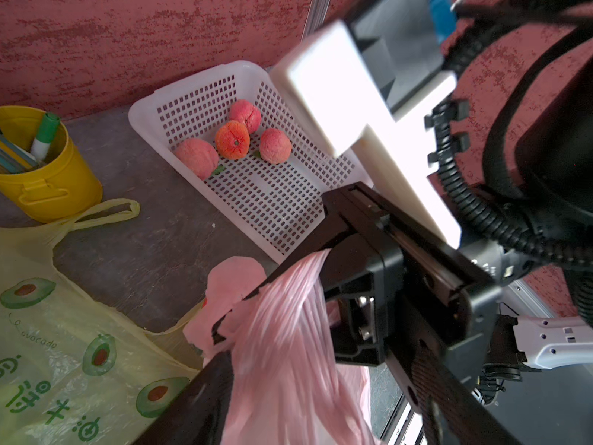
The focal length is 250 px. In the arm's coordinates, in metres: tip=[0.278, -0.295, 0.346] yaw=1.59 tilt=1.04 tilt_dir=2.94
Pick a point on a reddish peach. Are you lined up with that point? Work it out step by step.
Reddish peach: pixel (275, 146)
Where the gripper would land if it went straight down: (322, 362)
Offset right in the picture ≈ -0.001 m
Offset up in the picture ≈ 0.360 m
Picture right, in the arm's axes = (cos(yaw), sin(yaw)) = (cos(1.59), sin(1.59)) = (-0.019, 1.000)
Picture up, in the arm's axes = (-sin(yaw), cos(yaw)) = (-1.000, -0.019)
Move = offset right * picture right + offset up * picture up = -0.001 * (-0.019, 1.000) + 0.360 * (-1.000, -0.019) = (-0.360, -0.008) m
Target = tip + move = (0.278, -0.295) + (-0.360, -0.008) = (-0.082, -0.303) m
Distance to move = sqrt((-0.360)^2 + (-0.008)^2) = 0.360 m
Lined up (within 0.02 m)? 0.360 >= 0.02, so no
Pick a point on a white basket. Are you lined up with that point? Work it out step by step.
White basket: pixel (267, 197)
Where the gripper would land if it went straight down: (322, 362)
Offset right in the picture ≈ 0.002 m
Offset up in the picture ≈ 0.284 m
Picture right, in the arm's axes = (cos(yaw), sin(yaw)) = (cos(1.59), sin(1.59)) = (-0.019, 1.000)
Picture up, in the arm's axes = (-sin(yaw), cos(yaw)) = (-1.000, -0.019)
Move = offset right * picture right + offset up * picture up = 0.002 * (-0.019, 1.000) + 0.284 * (-1.000, -0.019) = (-0.284, -0.003) m
Target = tip + move = (0.278, -0.295) + (-0.284, -0.003) = (-0.006, -0.298) m
Distance to move = sqrt((-0.284)^2 + (-0.003)^2) = 0.284 m
Lined up (within 0.02 m)? 0.284 >= 0.02, so no
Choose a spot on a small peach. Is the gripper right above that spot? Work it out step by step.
Small peach: pixel (233, 135)
Where the gripper would land if it went straight down: (322, 362)
Offset right in the picture ≈ -0.079 m
Offset up in the picture ≈ 0.353 m
Picture right, in the arm's axes = (cos(yaw), sin(yaw)) = (cos(1.59), sin(1.59)) = (-0.019, 1.000)
Picture up, in the arm's axes = (-sin(yaw), cos(yaw)) = (-1.000, -0.019)
Move = offset right * picture right + offset up * picture up = -0.079 * (-0.019, 1.000) + 0.353 * (-1.000, -0.019) = (-0.351, -0.086) m
Target = tip + move = (0.278, -0.295) + (-0.351, -0.086) = (-0.073, -0.381) m
Distance to move = sqrt((-0.351)^2 + (-0.086)^2) = 0.361 m
Lined up (within 0.02 m)? 0.361 >= 0.02, so no
